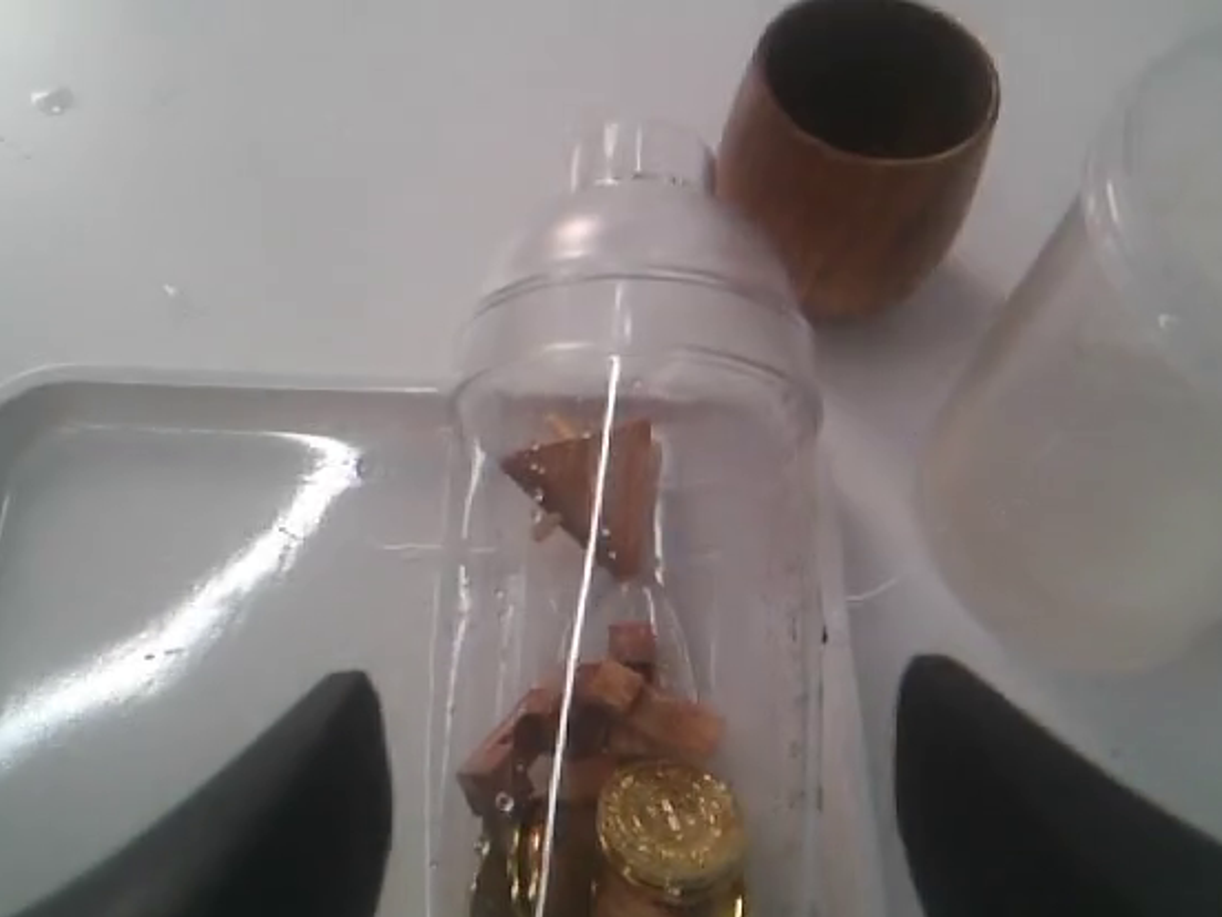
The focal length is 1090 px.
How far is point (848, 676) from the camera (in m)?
0.293
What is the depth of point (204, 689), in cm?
27.6
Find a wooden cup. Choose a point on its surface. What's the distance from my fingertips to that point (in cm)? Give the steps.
Where the fingertips would meet: pixel (626, 786), depth ~ 12.0 cm
Wooden cup: pixel (864, 116), depth ~ 30.7 cm
Forward = object depth - fingertip depth = 30.7 - 12.0 = 18.7 cm
Right of the fingertips ~ 6.9 cm
Down from the fingertips ~ -13.6 cm
Total distance = sqrt(forward**2 + right**2 + down**2) = sqrt(18.7**2 + 6.9**2 + (-13.6)**2) = 24.1 cm
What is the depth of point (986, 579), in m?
0.301
